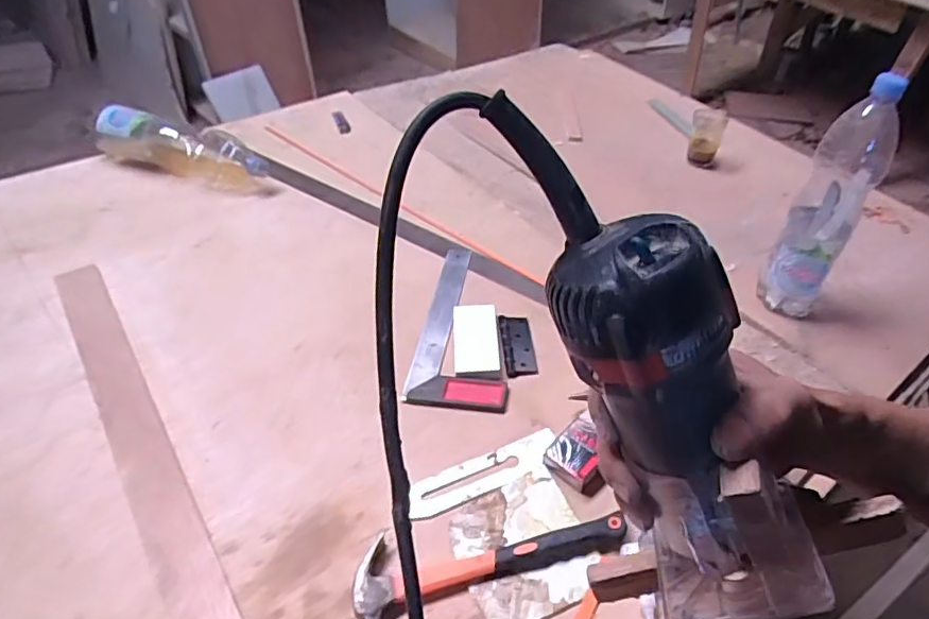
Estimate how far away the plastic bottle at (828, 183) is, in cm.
77.7
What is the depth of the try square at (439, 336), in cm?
82.9
